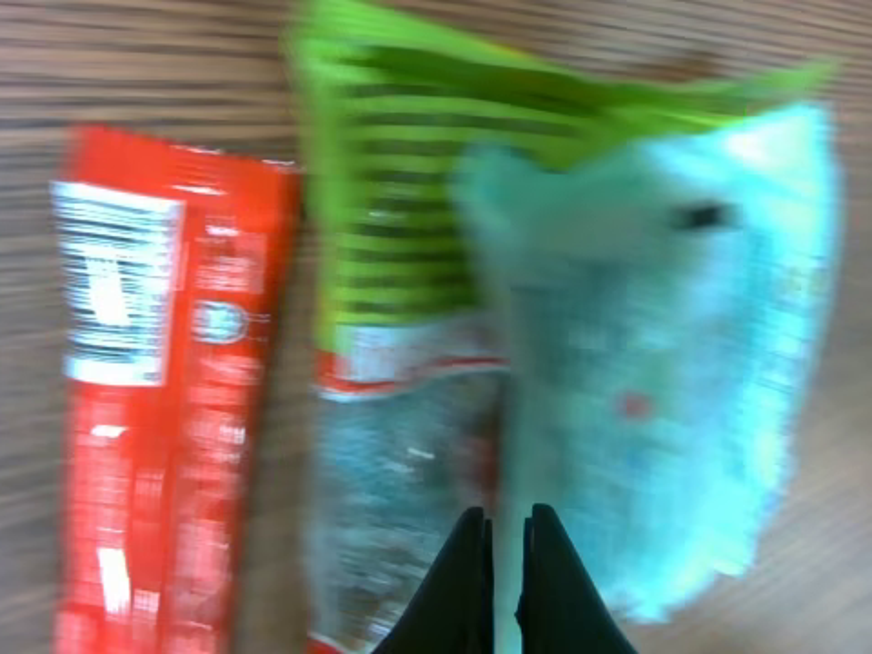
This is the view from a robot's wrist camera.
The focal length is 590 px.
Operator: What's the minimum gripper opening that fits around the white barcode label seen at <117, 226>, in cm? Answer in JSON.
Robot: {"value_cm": 1.8}
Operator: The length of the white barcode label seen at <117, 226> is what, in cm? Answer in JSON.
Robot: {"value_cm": 3.3}
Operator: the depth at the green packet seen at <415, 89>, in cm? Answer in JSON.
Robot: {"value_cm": 10.0}
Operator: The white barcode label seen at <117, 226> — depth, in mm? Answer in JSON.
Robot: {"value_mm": 99}
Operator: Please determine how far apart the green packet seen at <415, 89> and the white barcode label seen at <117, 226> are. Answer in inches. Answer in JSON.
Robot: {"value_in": 2.2}
